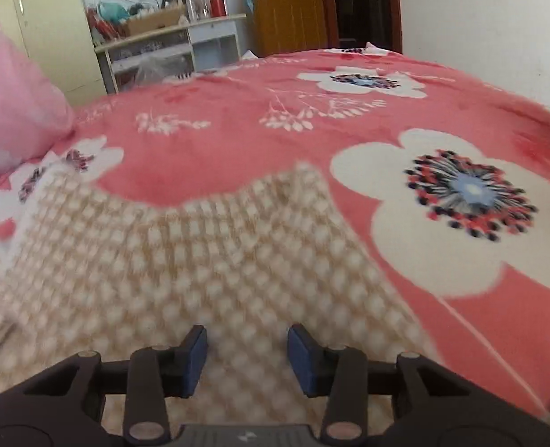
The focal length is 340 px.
<question>The spot at (422, 359) or the white desk @ (171, 47), farther from camera?</question>
<answer>The white desk @ (171, 47)</answer>
<question>Measure the straight-line distance from the pink flowered bedspread @ (333, 97) to the spot at (23, 173). (Unit: centimetres) Round it.</question>
<answer>51 cm</answer>
<question>How far away does the pink flowered bedspread @ (333, 97) sit from the point where this was shot in centimetres? Round it.</question>
<answer>49 cm</answer>
<question>The spot at (92, 180) is how far from the camera in centimetres? Round it.</question>
<answer>36 cm</answer>
<question>How far is the spot at (162, 216) from where the picture was taken in centimetres? Round it.</question>
<answer>19 cm</answer>
<question>How far does the spot at (389, 259) lie from the point of view of this shot in centimetres? Round it.</question>
<answer>21 cm</answer>
<question>Where along the depth axis is the spot at (23, 173), counting from the camera in centimetres? Round it.</question>
<answer>42 cm</answer>
<question>Measure how far the white desk @ (171, 47) and the spot at (92, 180) are from each other. (Unit: centimetres) Round it.</question>
<answer>161 cm</answer>
